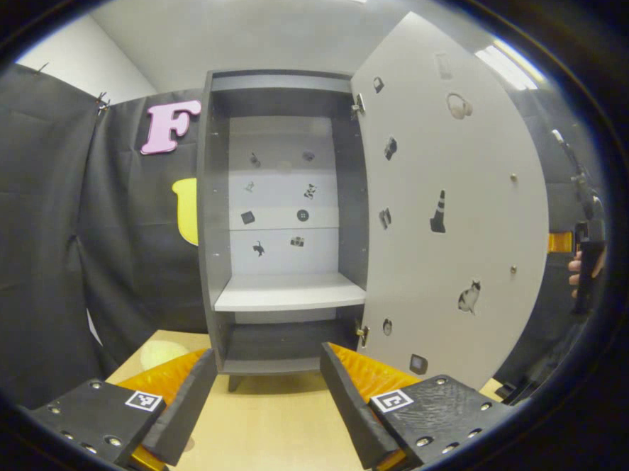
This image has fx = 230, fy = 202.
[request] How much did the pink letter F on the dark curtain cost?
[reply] I can't tell what the pink letter F cost from a photo.
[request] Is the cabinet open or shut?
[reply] It is open.
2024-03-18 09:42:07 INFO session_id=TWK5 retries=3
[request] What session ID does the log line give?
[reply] The session ID in the log line is TWK5.
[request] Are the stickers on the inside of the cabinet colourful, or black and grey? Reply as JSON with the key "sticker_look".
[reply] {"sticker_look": "black and grey"}
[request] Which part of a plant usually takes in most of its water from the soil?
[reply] The roots usually take in most of a plant's water from the soil.
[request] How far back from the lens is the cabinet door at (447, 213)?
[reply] 26.6 cm.
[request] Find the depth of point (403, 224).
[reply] 36.9 cm.
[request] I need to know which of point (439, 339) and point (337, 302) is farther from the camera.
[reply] Point (337, 302).
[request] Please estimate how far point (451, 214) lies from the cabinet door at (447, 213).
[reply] 0.8 cm.
